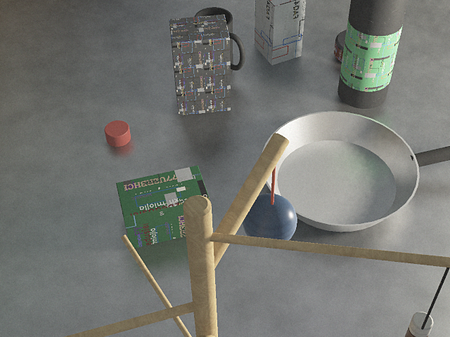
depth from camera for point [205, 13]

115 centimetres.

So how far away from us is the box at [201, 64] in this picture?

105 centimetres.

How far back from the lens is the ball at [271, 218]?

48 centimetres.

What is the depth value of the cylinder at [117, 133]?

106 centimetres.

